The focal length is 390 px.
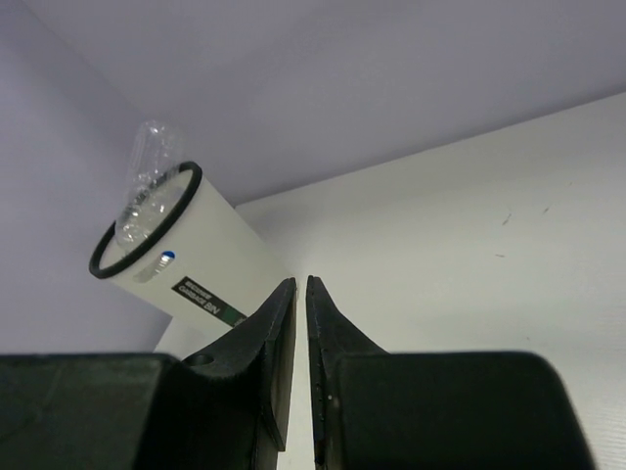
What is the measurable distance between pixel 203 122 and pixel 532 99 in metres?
0.60

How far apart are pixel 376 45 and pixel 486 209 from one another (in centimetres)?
28.4

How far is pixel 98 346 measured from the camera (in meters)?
0.72

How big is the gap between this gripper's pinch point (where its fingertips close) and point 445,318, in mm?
328

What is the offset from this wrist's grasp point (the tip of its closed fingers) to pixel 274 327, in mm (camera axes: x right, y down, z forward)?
(-6, 5, -47)

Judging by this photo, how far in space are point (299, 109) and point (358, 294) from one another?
36.1cm

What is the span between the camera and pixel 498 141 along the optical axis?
57.0 cm

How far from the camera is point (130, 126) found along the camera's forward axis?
2.705 feet

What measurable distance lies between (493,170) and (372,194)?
0.667 feet

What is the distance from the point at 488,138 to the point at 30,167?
2.539 feet

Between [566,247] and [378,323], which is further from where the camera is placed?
[378,323]

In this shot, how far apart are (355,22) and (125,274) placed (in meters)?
0.46

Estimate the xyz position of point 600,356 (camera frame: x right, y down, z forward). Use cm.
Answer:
(24.0, 10.0, 32.1)

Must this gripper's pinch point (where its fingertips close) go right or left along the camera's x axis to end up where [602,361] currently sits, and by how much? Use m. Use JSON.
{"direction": "right", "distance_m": 0.244}

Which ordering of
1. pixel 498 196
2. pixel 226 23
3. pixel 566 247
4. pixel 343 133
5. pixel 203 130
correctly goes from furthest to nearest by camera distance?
pixel 203 130, pixel 343 133, pixel 226 23, pixel 498 196, pixel 566 247

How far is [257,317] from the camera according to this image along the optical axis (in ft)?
0.34

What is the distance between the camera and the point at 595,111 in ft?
1.63

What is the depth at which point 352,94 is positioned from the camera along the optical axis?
640mm

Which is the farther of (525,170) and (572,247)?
(525,170)

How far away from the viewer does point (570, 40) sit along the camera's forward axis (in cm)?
48.0

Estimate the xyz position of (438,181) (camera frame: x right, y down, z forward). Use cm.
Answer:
(18.9, -8.6, 59.0)

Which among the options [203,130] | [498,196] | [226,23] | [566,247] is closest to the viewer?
[566,247]

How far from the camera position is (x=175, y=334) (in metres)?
0.75

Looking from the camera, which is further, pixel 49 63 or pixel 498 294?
pixel 49 63

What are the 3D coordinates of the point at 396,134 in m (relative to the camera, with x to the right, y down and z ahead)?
(0.143, -0.181, 0.677)

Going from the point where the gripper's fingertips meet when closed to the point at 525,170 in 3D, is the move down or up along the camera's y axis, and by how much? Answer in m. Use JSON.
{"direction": "up", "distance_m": 0.107}

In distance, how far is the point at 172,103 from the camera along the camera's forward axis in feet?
2.57
